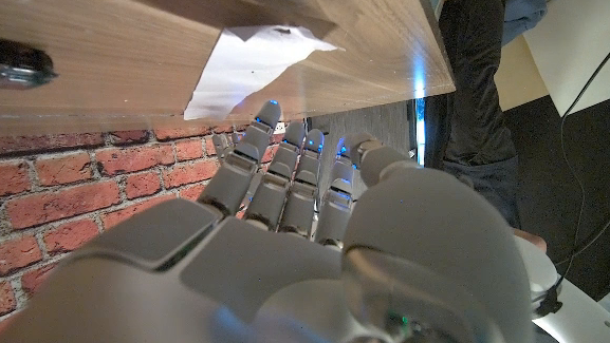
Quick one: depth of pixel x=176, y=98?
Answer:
Around 33.9 centimetres
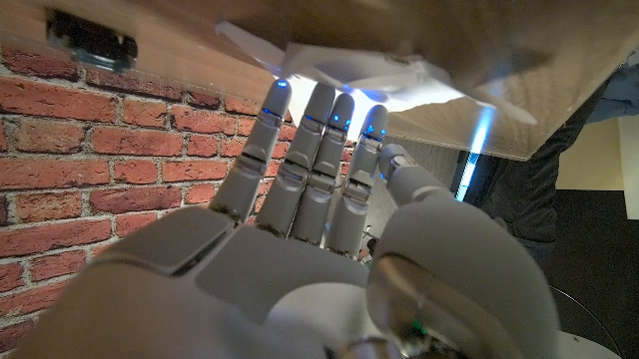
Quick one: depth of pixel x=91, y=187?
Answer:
Around 52.4 centimetres
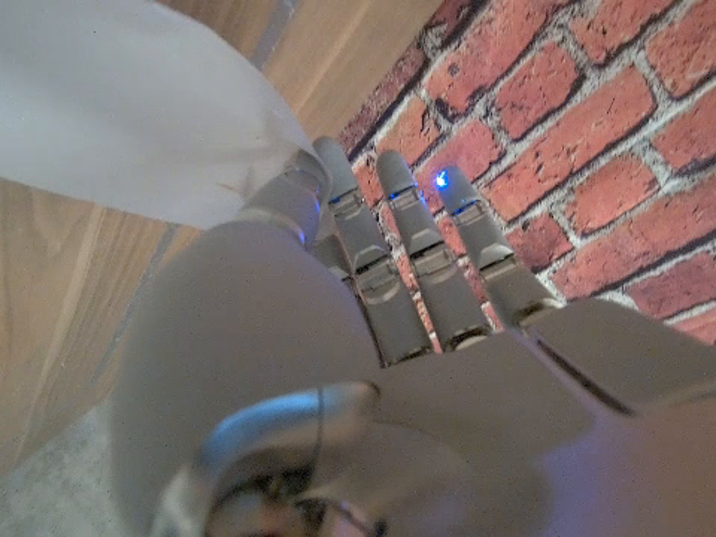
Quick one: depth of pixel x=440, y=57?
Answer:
Around 40.8 centimetres
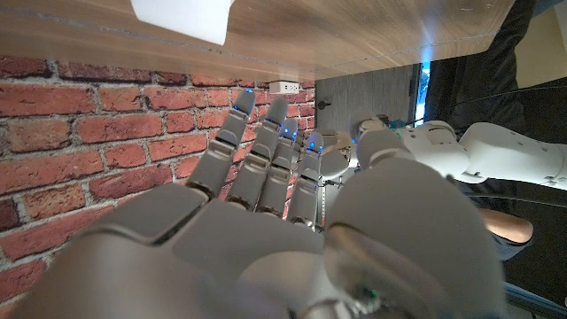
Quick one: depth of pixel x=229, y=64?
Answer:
Around 55.8 centimetres
